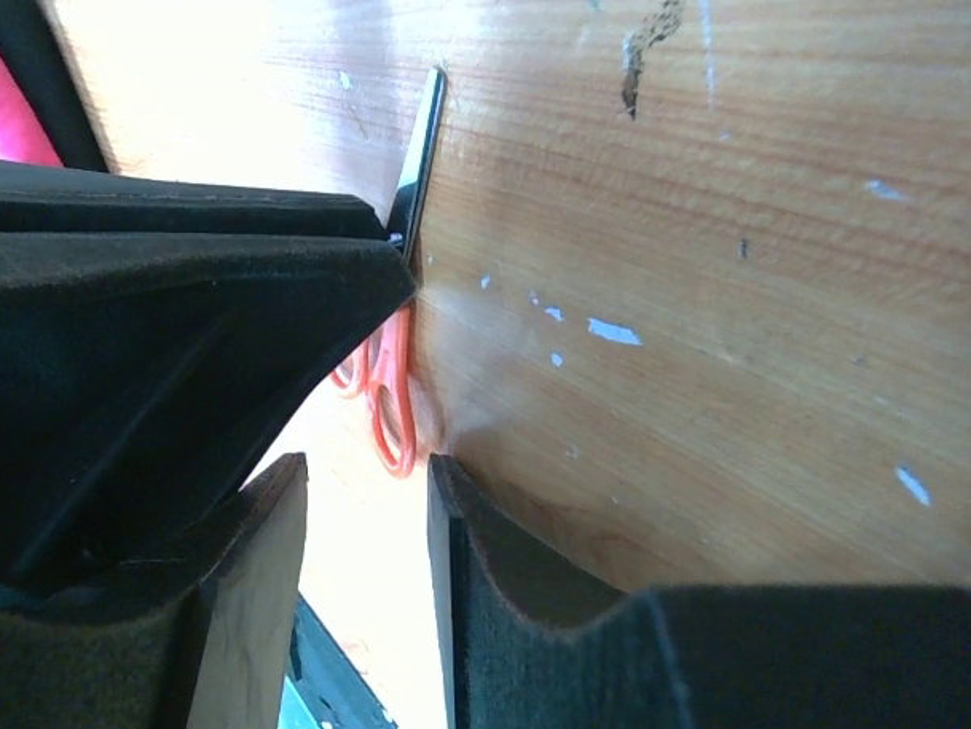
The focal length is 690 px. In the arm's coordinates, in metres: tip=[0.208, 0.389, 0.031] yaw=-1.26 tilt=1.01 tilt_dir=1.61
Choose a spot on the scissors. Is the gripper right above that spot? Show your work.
Scissors: at (373, 370)
Spot straight below the gripper: (413, 447)
Error right in the image ≈ -0.016 m
Error up in the image ≈ 0.012 m
Image right, in the arm's axes = (cos(yaw), sin(yaw)) = (cos(-1.26), sin(-1.26)) = (0.306, -0.952)
Image up, in the arm's axes = (-sin(yaw), cos(yaw)) = (0.952, 0.306)
Move = error right · image right + error up · image up = -0.016 · (0.306, -0.952) + 0.012 · (0.952, 0.306) = (0.007, 0.019) m
New position = tip + move = (0.208, 0.389) + (0.007, 0.019) = (0.215, 0.408) m
Distance to move = √(0.007² + 0.019²) = 0.02025 m
Lined up (within 0.02 m)? 0.02025 ≥ 0.02, so no
